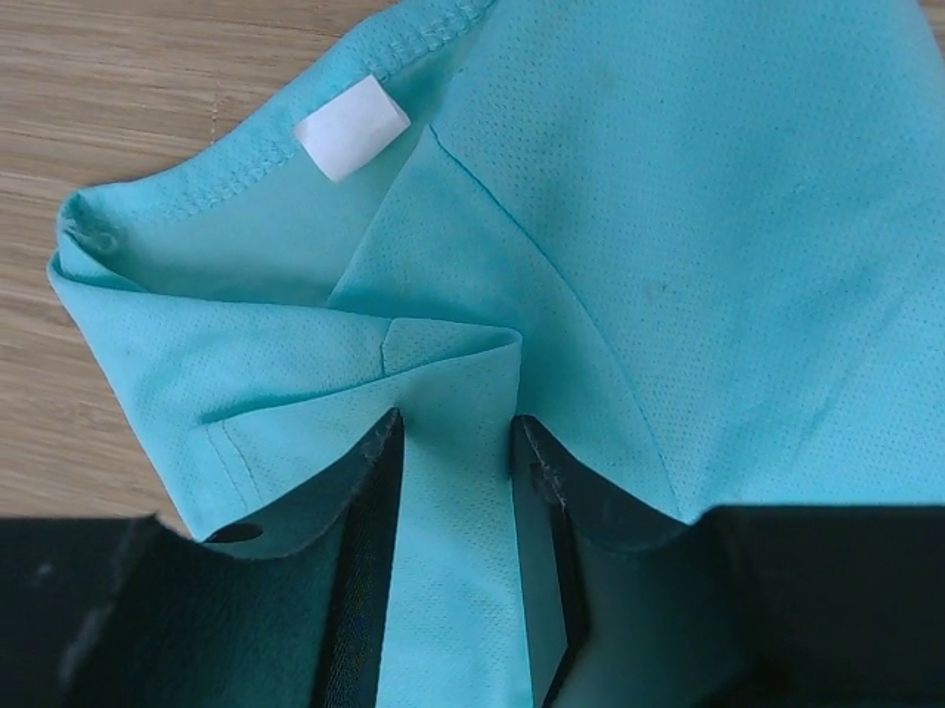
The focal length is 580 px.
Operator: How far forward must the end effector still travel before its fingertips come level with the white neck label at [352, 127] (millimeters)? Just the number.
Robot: 44
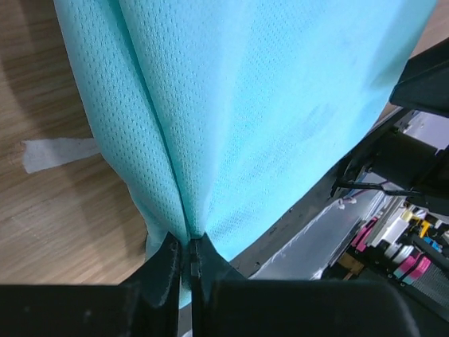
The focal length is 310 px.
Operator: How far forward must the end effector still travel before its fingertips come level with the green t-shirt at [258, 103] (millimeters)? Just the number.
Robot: 39
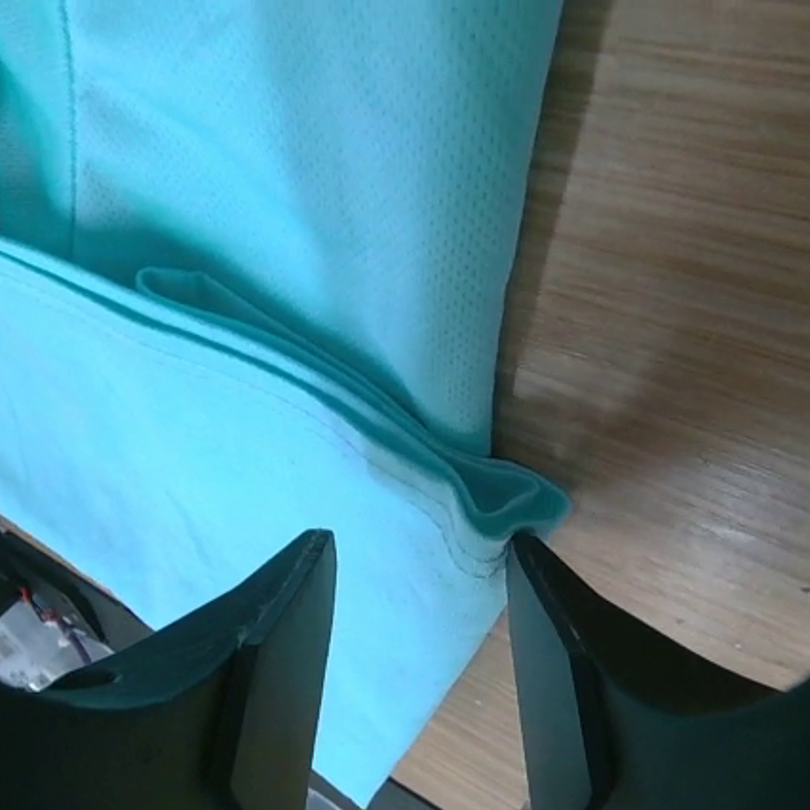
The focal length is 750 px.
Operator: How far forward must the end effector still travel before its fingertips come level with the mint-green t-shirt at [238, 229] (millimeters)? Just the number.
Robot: 40
